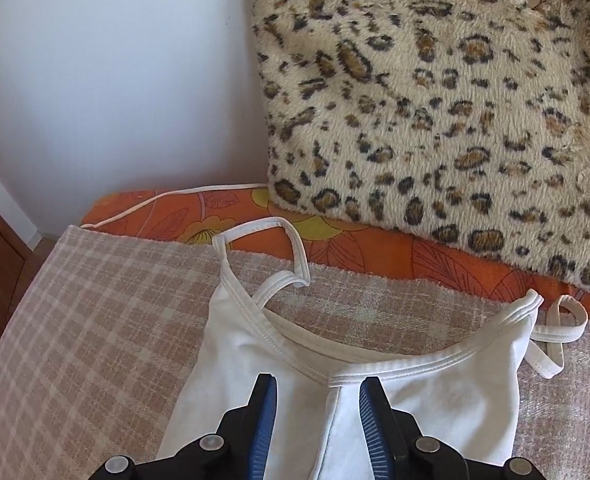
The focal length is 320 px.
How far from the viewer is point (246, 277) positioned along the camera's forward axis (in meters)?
0.244

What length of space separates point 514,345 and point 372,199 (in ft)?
0.477

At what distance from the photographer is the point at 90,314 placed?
265 mm

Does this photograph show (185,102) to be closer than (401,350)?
No

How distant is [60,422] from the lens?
18.8 centimetres

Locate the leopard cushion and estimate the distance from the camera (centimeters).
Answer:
[491, 95], 16.2 centimeters

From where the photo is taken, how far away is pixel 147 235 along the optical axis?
333 mm

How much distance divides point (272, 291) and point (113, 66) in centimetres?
38.9

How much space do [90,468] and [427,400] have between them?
245mm

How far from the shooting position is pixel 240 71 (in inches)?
12.11

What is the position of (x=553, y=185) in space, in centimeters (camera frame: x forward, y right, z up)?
(15.9, 17.1, 4.6)

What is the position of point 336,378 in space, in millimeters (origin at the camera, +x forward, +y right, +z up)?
(146, 21, -68)

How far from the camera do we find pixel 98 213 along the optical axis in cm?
42.3

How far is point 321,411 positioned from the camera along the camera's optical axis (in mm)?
148

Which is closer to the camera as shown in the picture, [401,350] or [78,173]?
[401,350]

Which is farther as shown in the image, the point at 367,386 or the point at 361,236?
the point at 361,236

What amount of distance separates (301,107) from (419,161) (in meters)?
0.099

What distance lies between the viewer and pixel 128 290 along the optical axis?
10.74 inches
